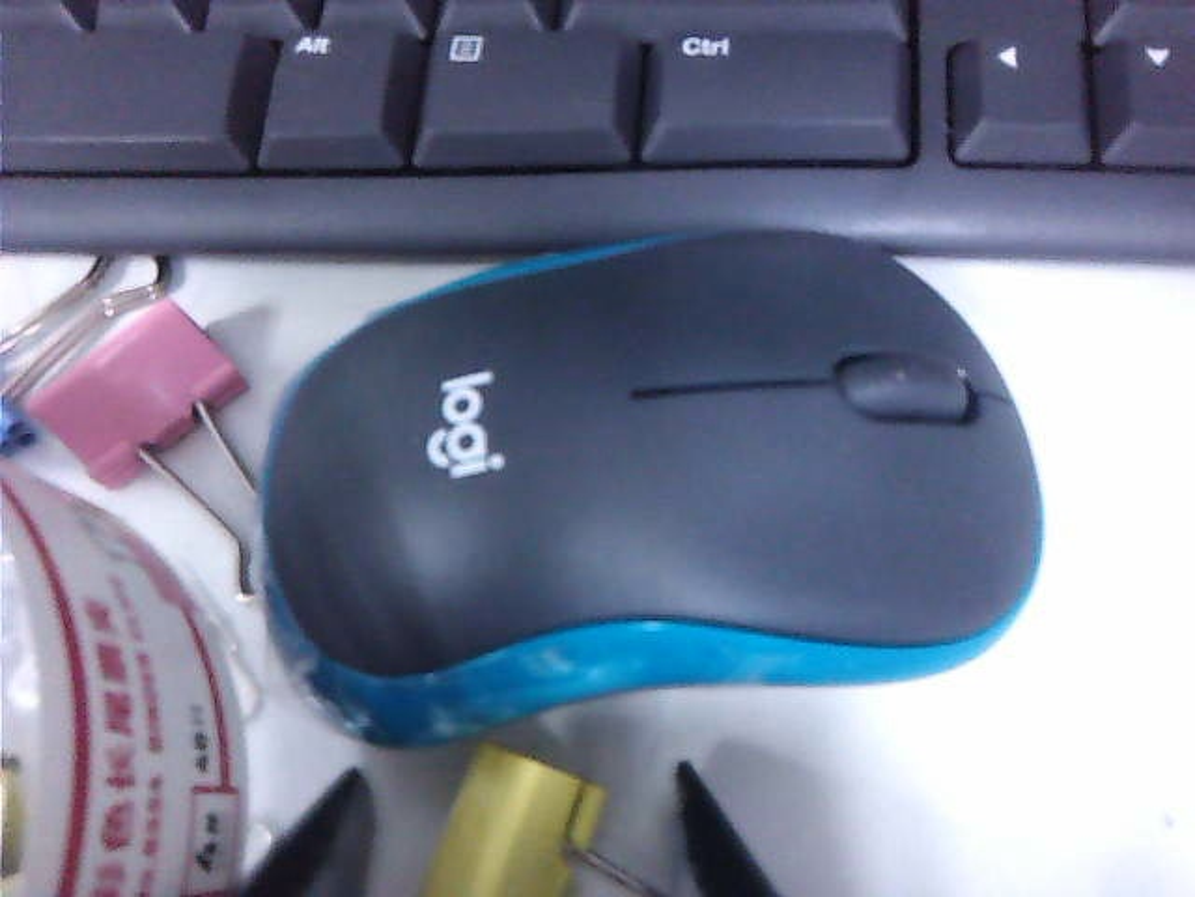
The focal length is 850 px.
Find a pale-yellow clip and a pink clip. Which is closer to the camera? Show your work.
Pale-yellow clip: at (514, 823), depth ≈ 9.4 cm
Pink clip: at (137, 393), depth ≈ 12.8 cm
Compare the depths: 9.4 < 12.8
Answer: pale-yellow clip
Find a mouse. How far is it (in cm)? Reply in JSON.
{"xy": [654, 486], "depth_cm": 8.5}
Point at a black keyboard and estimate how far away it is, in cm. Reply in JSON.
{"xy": [562, 113], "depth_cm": 12.3}
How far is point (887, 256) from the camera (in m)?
0.114
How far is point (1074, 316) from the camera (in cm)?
12.7
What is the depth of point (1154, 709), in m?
0.107
